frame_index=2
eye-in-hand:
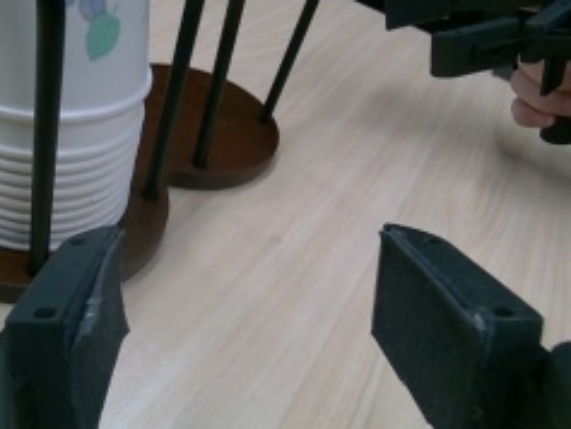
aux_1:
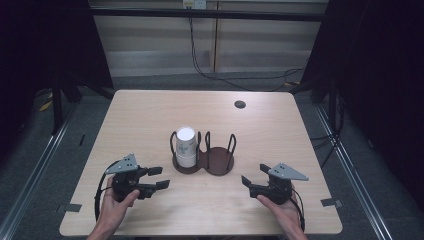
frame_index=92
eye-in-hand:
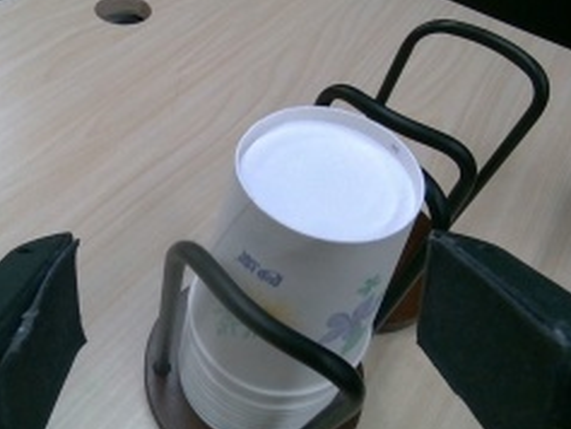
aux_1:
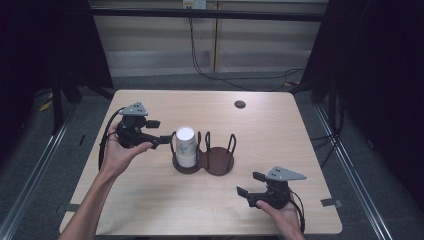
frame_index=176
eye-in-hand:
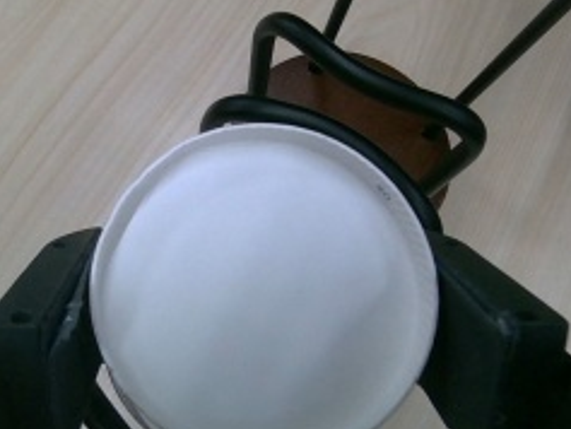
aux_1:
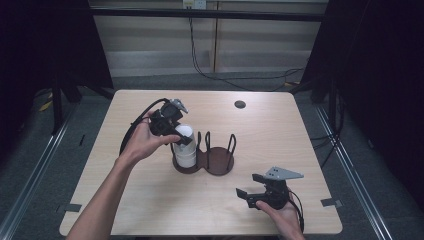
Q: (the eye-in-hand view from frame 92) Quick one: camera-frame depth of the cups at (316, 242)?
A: The cups at (316, 242) sit 13.6 cm from the camera.
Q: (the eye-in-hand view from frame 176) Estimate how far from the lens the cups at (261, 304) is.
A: The cups at (261, 304) appear at a camera distance of 8.0 cm.
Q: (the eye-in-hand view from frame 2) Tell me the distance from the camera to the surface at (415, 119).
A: Relative to the camera, the surface at (415, 119) sits at a depth of 40.0 cm.
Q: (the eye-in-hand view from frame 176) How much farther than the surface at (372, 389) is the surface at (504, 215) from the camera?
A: Depth-wise, the surface at (504, 215) exceeds the surface at (372, 389) by 19.5 cm.
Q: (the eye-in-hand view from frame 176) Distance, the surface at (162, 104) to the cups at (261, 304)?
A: The distance of the surface at (162, 104) from the cups at (261, 304) is about 20.5 cm.
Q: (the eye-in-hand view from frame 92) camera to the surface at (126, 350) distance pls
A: The range from the camera to the surface at (126, 350) is 25.3 cm.
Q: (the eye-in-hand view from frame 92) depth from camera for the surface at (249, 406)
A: The surface at (249, 406) lies at roughly 19.5 cm from the camera.
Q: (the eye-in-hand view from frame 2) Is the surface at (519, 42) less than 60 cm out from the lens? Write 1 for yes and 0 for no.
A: 1
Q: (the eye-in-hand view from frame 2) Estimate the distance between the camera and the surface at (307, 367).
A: The range from the camera to the surface at (307, 367) is 20.2 cm.
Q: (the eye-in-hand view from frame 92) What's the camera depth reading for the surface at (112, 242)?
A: From the lens, the surface at (112, 242) is about 29.2 cm away.
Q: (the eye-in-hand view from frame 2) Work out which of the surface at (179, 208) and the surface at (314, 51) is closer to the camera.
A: Comparing the surface at (179, 208) with the surface at (314, 51), the nearer to the camera is the surface at (179, 208).
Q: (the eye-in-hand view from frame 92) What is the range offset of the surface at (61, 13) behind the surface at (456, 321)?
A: With the surface at (456, 321) set to zero depth, the surface at (61, 13) sits at 33.2 cm.
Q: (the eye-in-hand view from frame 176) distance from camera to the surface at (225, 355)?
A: The range from the camera to the surface at (225, 355) is 7.8 cm.
